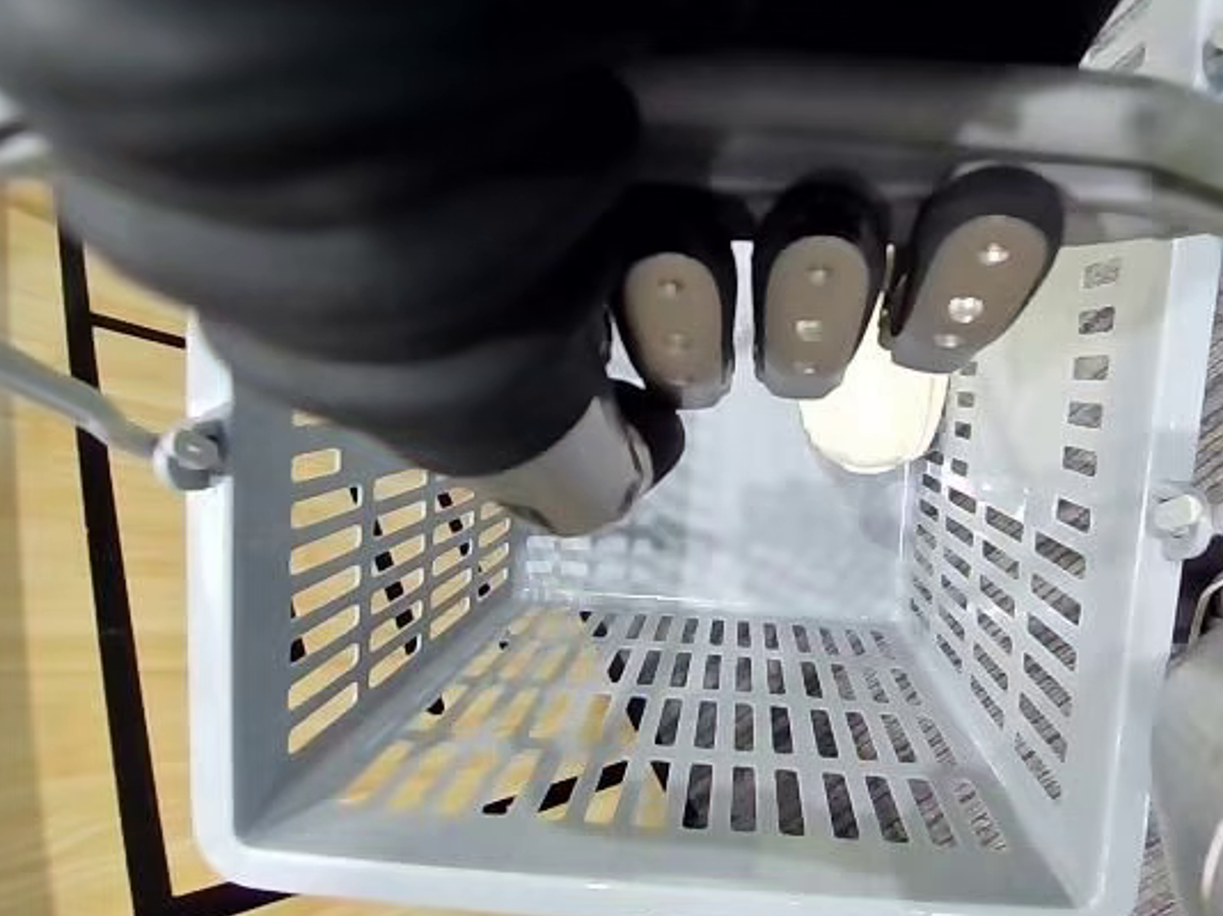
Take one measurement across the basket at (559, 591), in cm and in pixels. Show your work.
Physical span ~ 26.2 cm
Endpoints: (191, 591), (1173, 591)
Span in pixels = 1173 - 191 = 982 px
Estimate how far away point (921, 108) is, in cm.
6.5
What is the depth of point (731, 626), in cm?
36.4
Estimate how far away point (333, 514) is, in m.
0.239
